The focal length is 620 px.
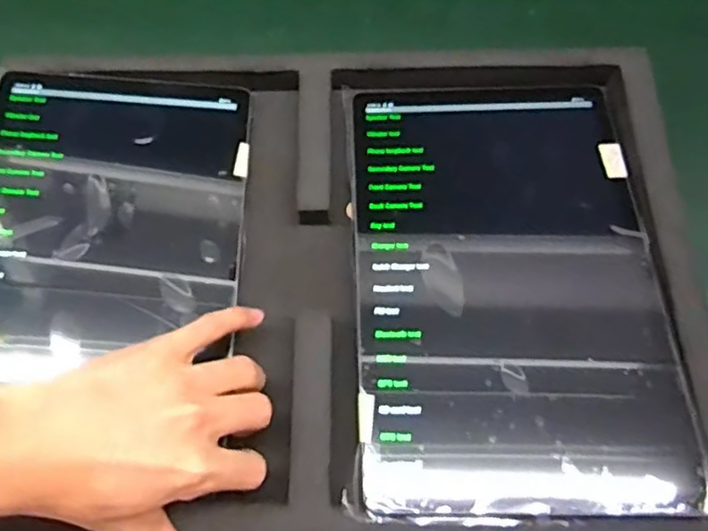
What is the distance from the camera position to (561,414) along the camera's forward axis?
1.090ft

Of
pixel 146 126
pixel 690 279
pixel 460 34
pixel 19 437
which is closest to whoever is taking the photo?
pixel 19 437

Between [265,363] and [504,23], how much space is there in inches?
11.55

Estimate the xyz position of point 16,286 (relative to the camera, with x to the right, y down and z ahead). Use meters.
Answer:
(-0.195, 0.011, 0.350)

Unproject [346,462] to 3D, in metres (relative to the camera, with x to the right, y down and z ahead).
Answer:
(-0.005, 0.099, 0.332)

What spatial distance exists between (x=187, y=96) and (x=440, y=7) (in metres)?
0.197

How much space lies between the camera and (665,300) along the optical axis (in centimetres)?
35.7

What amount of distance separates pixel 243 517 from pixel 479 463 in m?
0.122

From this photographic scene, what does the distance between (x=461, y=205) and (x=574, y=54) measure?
0.426ft

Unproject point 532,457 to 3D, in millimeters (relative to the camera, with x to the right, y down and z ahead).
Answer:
(88, 94, 332)

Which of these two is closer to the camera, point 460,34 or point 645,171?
point 645,171

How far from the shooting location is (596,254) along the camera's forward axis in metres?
0.363

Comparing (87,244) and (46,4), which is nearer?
(87,244)

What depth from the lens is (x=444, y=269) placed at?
36.4cm

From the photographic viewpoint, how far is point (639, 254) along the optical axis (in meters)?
0.367

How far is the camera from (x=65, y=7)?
453 millimetres

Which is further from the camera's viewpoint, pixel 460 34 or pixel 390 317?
pixel 460 34

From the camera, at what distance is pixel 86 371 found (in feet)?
0.904

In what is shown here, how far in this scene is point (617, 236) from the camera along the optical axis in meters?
0.373

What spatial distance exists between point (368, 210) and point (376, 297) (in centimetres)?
5.5

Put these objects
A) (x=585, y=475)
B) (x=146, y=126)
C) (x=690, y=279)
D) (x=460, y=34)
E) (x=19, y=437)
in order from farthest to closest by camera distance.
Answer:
(x=460, y=34), (x=146, y=126), (x=690, y=279), (x=585, y=475), (x=19, y=437)

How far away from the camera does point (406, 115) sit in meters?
0.406

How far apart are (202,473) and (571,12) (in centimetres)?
39.6
